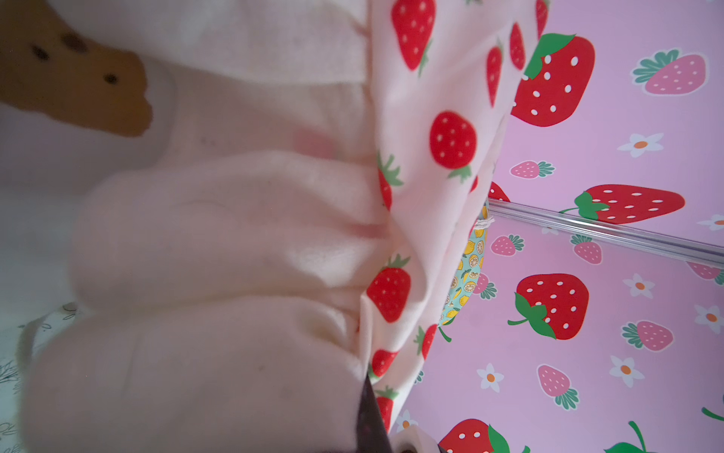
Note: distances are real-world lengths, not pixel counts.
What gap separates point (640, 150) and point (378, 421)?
0.762 m

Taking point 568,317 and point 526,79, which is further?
point 568,317

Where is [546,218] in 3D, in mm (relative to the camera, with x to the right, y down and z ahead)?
(587, -48, 769)

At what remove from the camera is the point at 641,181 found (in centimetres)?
56.9

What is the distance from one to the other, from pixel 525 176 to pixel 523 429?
600 millimetres

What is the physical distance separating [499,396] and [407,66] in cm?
80.2

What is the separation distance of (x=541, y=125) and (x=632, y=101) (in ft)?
0.446

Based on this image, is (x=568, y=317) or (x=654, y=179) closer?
(x=654, y=179)

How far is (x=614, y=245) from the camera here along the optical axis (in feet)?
2.337

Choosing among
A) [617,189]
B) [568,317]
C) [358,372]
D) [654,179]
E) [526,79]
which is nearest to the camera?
[358,372]

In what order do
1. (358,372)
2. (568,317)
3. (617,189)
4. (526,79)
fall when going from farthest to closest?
(568,317)
(617,189)
(526,79)
(358,372)

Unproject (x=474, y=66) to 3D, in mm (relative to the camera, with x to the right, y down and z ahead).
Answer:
(37, -48, 77)

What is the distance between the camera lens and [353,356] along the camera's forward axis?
8.2 cm

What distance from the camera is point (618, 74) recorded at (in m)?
0.432

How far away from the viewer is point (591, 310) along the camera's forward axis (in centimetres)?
66.7

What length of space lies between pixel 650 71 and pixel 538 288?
49.8cm

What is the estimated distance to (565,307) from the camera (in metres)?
0.685

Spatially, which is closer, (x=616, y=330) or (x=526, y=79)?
(x=526, y=79)

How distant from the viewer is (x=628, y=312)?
647 mm

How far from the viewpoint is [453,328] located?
0.733m

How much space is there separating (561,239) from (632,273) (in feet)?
0.558

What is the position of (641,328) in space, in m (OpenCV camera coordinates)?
(0.717, 0.216, 0.628)

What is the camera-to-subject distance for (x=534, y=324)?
688 millimetres
